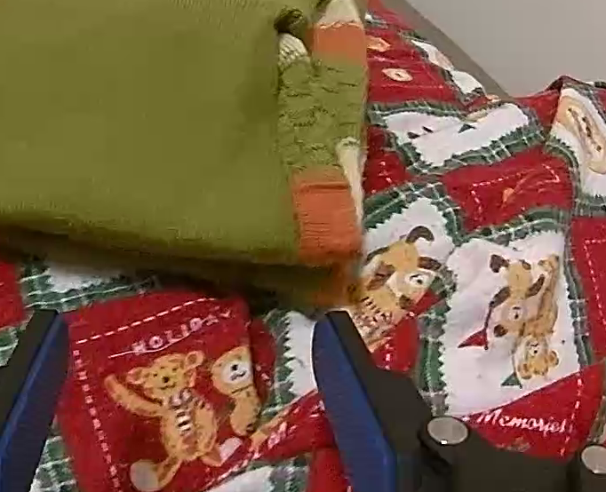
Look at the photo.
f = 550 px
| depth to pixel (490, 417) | 15.6 cm |
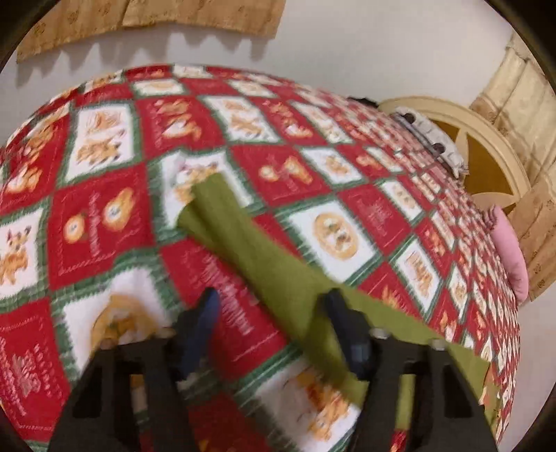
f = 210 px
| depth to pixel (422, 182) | 42.6 cm |
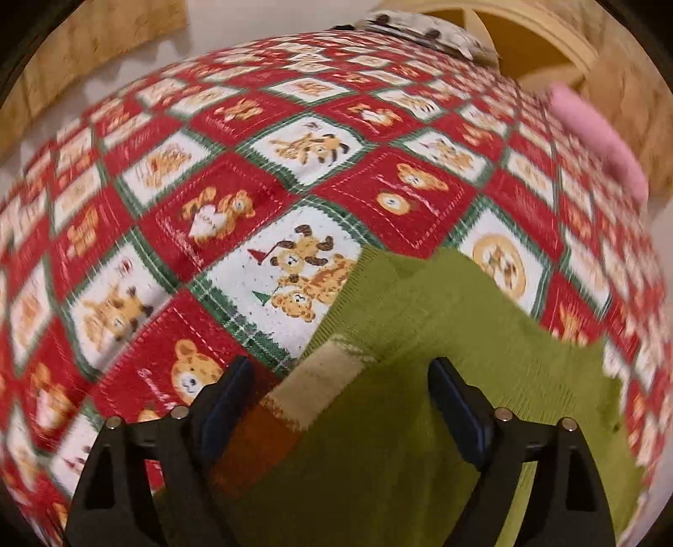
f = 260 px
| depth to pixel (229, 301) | 12.6 cm |
